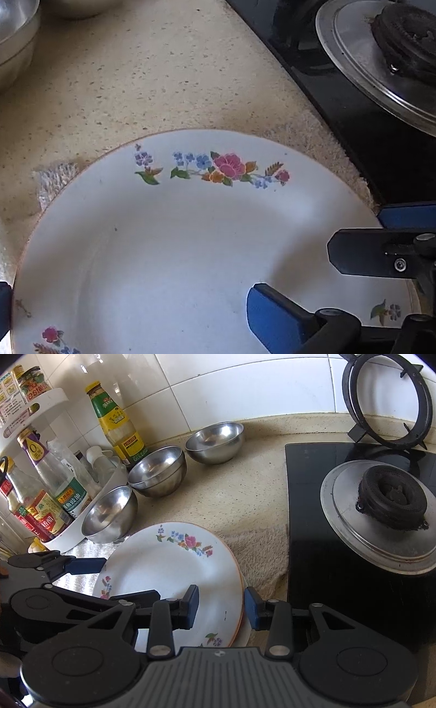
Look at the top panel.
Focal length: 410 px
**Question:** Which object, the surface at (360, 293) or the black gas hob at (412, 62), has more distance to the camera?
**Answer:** black gas hob at (412, 62)

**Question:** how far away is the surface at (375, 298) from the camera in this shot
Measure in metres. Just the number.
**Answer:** 0.167

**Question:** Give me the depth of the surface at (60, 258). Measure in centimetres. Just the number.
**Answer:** 14.0

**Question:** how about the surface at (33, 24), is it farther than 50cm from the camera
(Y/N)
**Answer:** N

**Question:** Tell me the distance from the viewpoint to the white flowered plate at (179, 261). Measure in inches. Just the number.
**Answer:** 6.3

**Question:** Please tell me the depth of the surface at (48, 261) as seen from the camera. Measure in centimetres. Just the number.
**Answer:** 13.7

